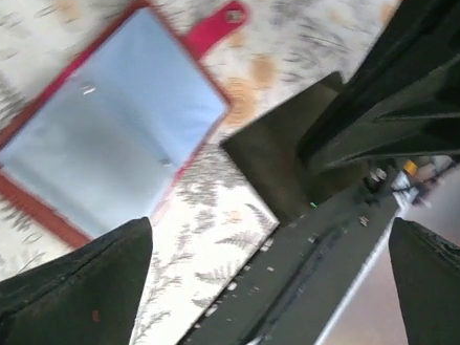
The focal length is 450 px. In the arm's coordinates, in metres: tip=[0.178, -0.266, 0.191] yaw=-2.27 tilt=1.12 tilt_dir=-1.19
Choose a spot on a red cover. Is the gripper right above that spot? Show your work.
Red cover: at (228, 19)
Going straight down, the gripper lands at: (77, 212)
Offset right in the picture ≈ 0.114 m
Offset up in the picture ≈ 0.150 m
Picture right, in the arm's axes = (cos(yaw), sin(yaw)) = (cos(-2.27), sin(-2.27)) = (-0.644, -0.765)
Picture up, in the arm's axes = (-sin(yaw), cos(yaw)) = (0.765, -0.644)
Move = offset right × picture right + offset up × picture up = 0.114 × (-0.644, -0.765) + 0.150 × (0.765, -0.644) = (0.041, -0.184) m
New position = tip + move = (0.178, -0.266) + (0.041, -0.184) = (0.219, -0.450) m
Distance to move = √(0.041² + (-0.184)²) = 0.189 m
Lined up (within 0.02 m)? 0.189 ≥ 0.02, so no
